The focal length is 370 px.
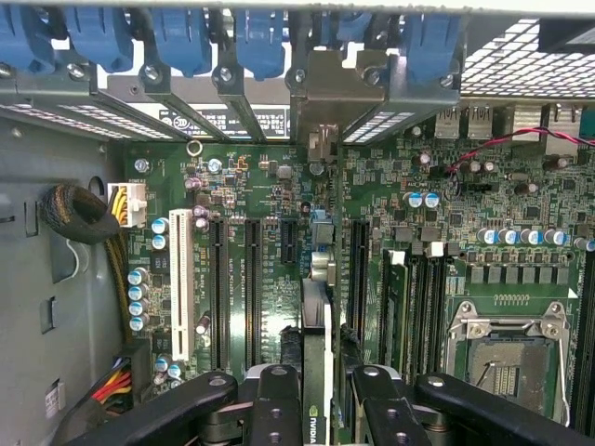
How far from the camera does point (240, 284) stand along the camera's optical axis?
216mm

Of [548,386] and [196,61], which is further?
[548,386]

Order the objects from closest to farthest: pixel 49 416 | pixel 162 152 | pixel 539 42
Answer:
pixel 539 42 < pixel 49 416 < pixel 162 152

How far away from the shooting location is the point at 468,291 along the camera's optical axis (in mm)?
220

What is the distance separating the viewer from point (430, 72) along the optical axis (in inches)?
3.69

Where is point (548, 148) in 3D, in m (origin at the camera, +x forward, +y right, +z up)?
(0.182, 0.127, 0.040)

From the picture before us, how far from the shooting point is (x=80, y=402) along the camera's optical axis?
0.170m

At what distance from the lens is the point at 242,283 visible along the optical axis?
0.216m

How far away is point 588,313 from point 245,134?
0.765ft

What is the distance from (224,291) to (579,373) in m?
0.227

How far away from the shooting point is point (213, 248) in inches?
8.37

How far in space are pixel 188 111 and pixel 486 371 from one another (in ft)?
0.735

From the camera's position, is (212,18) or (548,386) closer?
(212,18)

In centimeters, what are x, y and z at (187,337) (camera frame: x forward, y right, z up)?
(20.7, -6.2, -6.3)

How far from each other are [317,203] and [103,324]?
13.7cm

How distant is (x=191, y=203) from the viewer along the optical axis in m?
0.211

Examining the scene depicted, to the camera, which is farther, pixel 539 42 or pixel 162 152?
pixel 162 152

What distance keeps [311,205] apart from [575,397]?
206 millimetres

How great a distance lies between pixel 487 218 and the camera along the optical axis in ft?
0.707

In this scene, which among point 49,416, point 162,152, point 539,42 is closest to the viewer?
point 539,42

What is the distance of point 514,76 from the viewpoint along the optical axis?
0.144 m

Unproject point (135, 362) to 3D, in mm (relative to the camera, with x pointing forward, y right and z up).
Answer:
(199, -89, -74)

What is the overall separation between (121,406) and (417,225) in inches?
7.61
